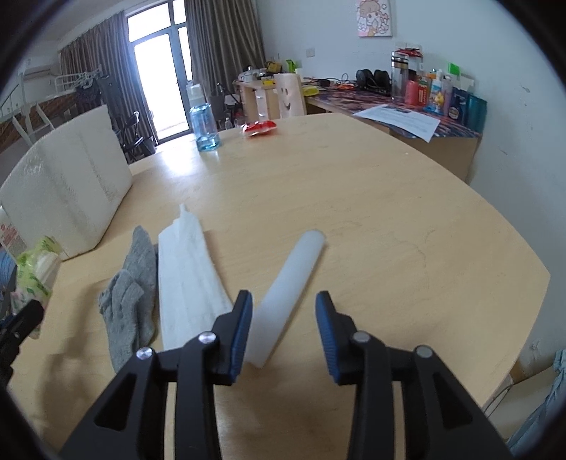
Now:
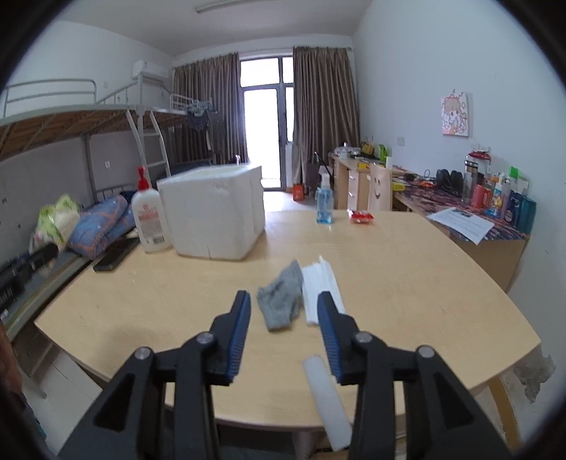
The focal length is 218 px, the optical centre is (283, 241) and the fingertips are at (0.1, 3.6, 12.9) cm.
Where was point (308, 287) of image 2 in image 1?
[162, 270]
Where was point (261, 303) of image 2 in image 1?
[106, 323]
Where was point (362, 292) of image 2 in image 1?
[259, 244]
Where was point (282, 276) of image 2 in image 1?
[125, 263]
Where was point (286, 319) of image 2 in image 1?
[128, 352]
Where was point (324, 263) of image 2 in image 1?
[184, 215]
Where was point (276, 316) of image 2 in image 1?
[118, 348]
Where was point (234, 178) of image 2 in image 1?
[42, 144]
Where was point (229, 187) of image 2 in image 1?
[41, 158]
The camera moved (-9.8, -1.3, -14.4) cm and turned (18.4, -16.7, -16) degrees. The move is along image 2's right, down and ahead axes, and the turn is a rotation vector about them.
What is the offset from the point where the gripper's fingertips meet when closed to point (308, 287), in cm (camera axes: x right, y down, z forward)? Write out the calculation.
In image 1: (162, 270)
Lens distortion: too large to triangulate
Depth ≈ 30.8 cm
Right of the camera ≈ 3.7 cm
Down from the camera ≈ 6.6 cm
From the fingertips = (right, down, depth) - fingertips = (3.7, 6.6, 30.8) - (0.1, 3.6, 12.9) = (3.6, 3.0, 17.9) cm
Between the fingers? no
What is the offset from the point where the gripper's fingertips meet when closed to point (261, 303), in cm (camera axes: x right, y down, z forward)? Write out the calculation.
In image 1: (106, 323)
Lens distortion: too large to triangulate
Depth ≈ 28.8 cm
Right of the camera ≈ -3.0 cm
Down from the camera ≈ 8.6 cm
From the fingertips = (right, down, depth) - fingertips = (-3.0, 8.6, 28.8) - (0.1, 3.6, 12.9) = (-3.1, 5.0, 15.9) cm
Between the fingers? no
